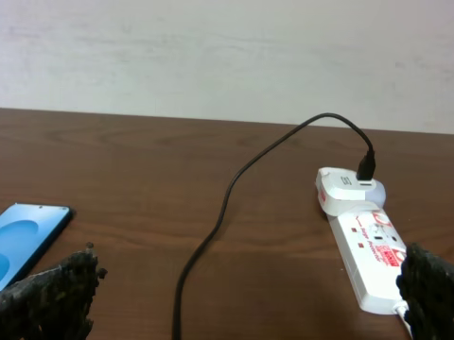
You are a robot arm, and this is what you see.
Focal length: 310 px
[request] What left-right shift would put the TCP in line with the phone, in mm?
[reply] left by 228 millimetres
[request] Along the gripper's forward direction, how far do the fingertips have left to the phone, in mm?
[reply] approx. 155 millimetres
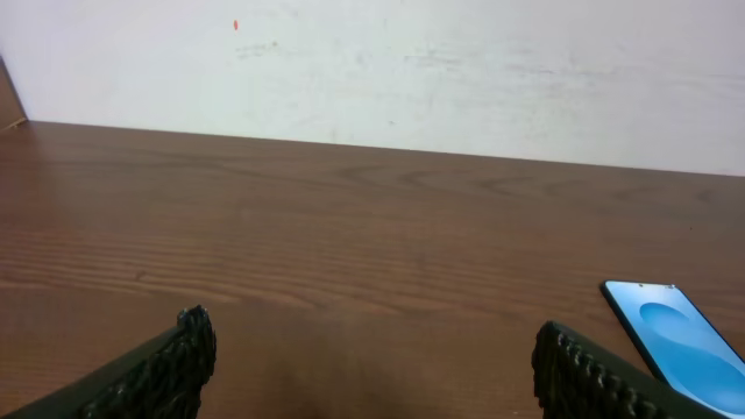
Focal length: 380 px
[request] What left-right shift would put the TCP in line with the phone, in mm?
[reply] right by 245 millimetres
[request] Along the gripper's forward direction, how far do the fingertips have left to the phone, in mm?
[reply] approx. 138 millimetres
